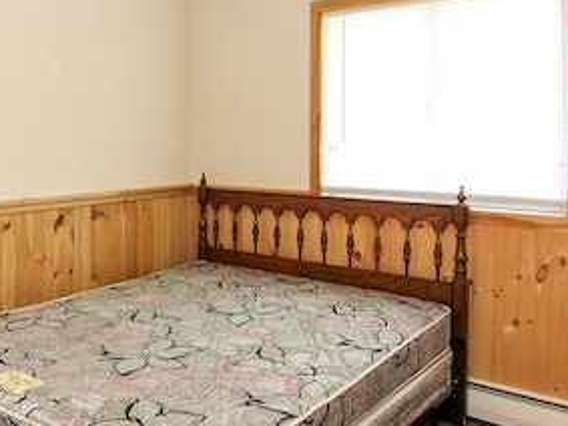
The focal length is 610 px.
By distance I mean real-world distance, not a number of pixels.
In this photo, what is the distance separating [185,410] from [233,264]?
6.86ft

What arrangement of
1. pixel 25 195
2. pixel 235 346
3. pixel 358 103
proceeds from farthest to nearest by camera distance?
pixel 358 103 > pixel 25 195 > pixel 235 346

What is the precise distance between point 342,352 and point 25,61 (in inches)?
79.8

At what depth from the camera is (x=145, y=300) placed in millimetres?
3031

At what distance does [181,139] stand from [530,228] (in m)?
2.10

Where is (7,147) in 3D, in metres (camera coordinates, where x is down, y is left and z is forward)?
(-0.32, 1.37, 2.83)

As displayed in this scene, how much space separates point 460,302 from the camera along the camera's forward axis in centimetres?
325

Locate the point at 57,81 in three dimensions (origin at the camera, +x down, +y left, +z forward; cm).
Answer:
(-70, 121, 307)

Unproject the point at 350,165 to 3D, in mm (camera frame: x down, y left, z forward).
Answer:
(-276, -350, 3597)

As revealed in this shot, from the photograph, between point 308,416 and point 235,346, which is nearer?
point 308,416

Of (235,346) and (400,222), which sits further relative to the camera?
(400,222)

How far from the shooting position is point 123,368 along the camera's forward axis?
85.3 inches

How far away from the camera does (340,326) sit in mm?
2815

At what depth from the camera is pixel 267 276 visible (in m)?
3.65

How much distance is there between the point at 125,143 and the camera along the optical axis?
3.58m

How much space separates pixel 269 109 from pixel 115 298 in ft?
4.97

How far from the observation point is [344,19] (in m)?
3.51

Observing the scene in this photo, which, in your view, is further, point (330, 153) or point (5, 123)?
point (330, 153)

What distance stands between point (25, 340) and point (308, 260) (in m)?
1.82

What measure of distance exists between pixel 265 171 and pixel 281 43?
0.79 metres

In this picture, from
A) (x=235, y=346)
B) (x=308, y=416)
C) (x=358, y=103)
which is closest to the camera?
(x=308, y=416)

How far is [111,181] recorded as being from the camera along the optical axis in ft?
11.5

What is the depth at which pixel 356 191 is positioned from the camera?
11.8 feet
